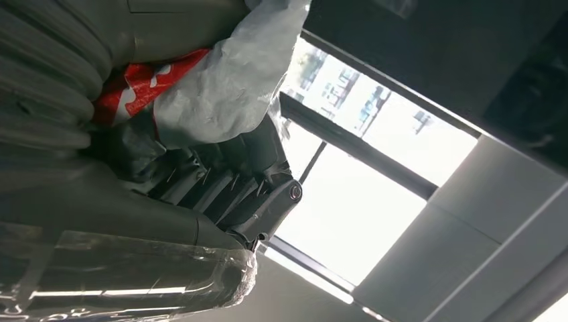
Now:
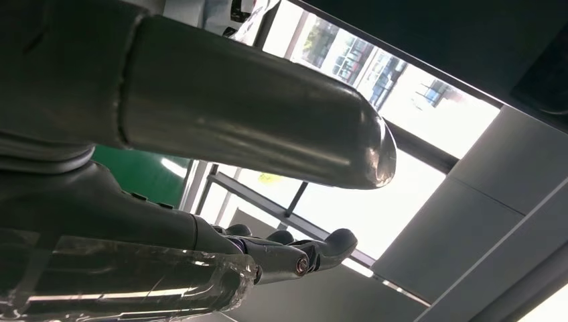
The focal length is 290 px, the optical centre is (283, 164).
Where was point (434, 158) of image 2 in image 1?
[414, 184]
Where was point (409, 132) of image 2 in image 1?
[391, 158]
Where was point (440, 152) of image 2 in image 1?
[420, 178]
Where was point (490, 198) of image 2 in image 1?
[469, 226]
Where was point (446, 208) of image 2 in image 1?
[426, 235]
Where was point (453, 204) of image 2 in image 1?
[433, 231]
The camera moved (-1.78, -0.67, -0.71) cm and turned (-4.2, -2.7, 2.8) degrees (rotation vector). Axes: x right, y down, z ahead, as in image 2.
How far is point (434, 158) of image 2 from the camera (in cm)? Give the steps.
Match in image 1: (414, 184)
Lens distortion: small
Without the rotation = (414, 184) rotated by (4.2, 2.7, -2.8) degrees = (431, 156)
Disparity in x = 431 - 434 = -3 px, too small to triangulate
Estimated depth ≈ 243.0 cm
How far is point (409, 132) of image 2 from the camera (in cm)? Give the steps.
Match in image 1: (391, 158)
Lens distortion: small
Without the rotation = (391, 158) rotated by (4.2, 2.7, -2.8) degrees = (406, 131)
Disparity in x = 406 - 409 = -3 px, too small to triangulate
Estimated depth ≈ 245.5 cm
